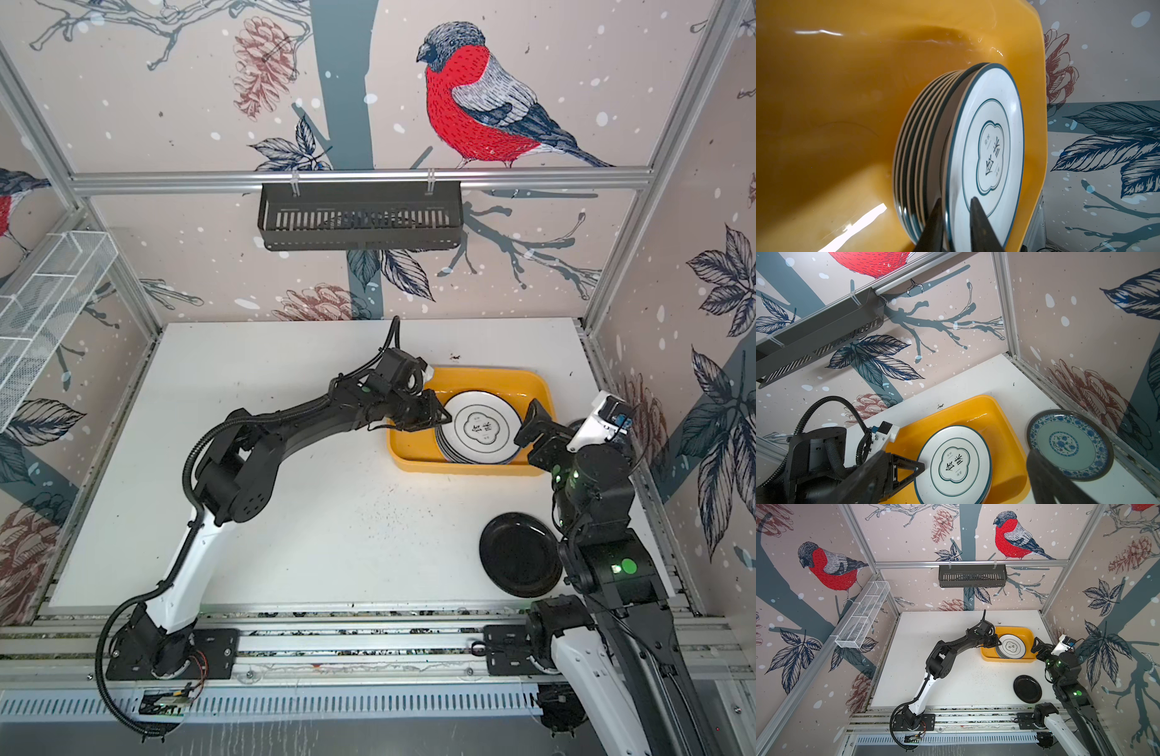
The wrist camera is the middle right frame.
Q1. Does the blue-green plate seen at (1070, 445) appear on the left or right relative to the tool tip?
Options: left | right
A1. right

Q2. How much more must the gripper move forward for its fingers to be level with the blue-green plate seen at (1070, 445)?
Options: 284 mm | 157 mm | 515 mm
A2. 157 mm

